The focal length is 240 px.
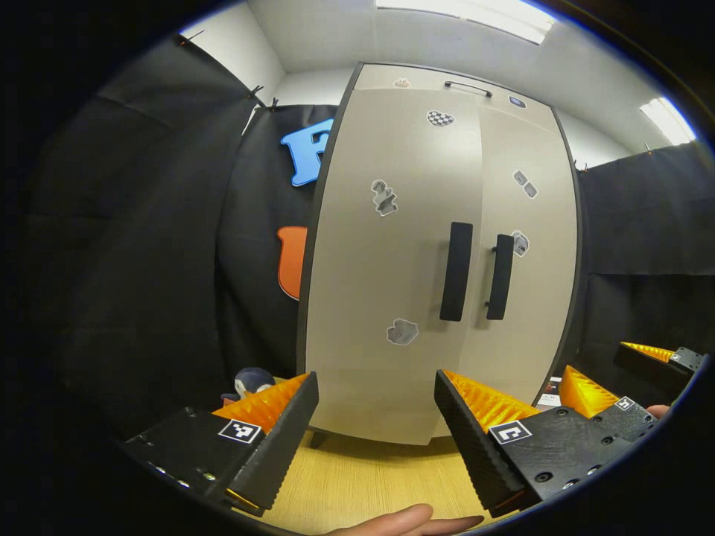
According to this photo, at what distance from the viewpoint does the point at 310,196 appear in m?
0.895

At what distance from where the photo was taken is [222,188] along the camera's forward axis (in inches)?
29.89

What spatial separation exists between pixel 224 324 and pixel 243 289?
0.719 ft

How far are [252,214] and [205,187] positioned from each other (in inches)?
9.33

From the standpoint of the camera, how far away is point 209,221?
740 mm

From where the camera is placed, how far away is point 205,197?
691 mm

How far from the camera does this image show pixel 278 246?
2.932 ft

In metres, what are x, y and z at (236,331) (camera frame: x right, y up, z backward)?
(-0.530, -0.304, -0.900)

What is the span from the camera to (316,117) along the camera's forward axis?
836mm

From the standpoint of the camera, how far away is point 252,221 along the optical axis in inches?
33.54

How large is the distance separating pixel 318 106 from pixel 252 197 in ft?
1.817

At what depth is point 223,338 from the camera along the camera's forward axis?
35.13 inches

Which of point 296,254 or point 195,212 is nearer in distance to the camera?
point 195,212

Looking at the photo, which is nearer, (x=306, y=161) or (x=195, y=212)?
(x=195, y=212)

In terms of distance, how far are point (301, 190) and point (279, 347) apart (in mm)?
737

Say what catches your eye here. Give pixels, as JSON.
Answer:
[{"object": "cabinet", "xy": [431, 260]}]

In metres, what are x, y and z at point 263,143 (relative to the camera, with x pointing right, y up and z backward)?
(-0.416, 0.594, -0.824)
